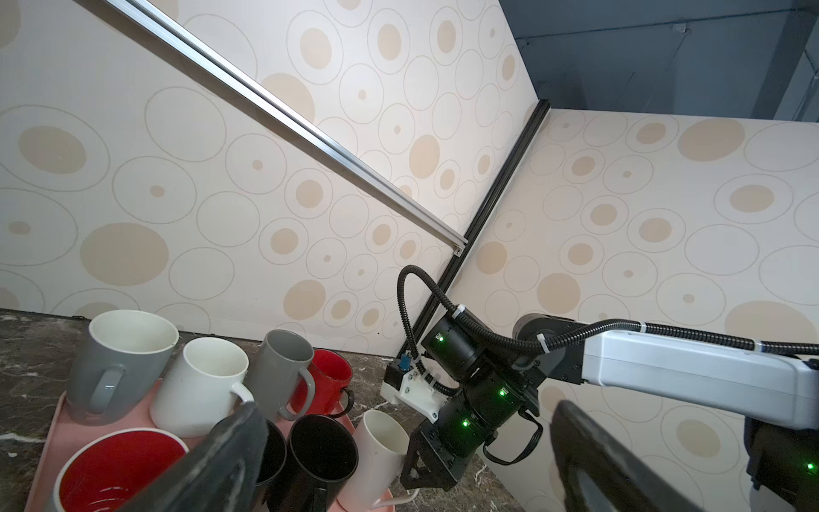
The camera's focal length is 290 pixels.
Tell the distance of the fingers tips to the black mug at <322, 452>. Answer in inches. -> 14.0 inches
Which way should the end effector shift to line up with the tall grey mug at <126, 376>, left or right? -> left
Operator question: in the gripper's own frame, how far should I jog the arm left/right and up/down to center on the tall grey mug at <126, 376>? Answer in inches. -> left by 11.7 inches, then down by 6.2 inches
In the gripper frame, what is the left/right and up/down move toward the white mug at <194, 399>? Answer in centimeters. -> left by 25.7 centimeters, then down by 21.8 centimeters
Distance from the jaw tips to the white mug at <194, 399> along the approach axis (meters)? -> 0.183 meters
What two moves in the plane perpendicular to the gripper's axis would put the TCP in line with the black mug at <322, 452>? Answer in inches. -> left by 4.2 inches, then down by 11.7 inches
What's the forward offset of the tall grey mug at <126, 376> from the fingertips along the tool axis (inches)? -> 6.4 inches
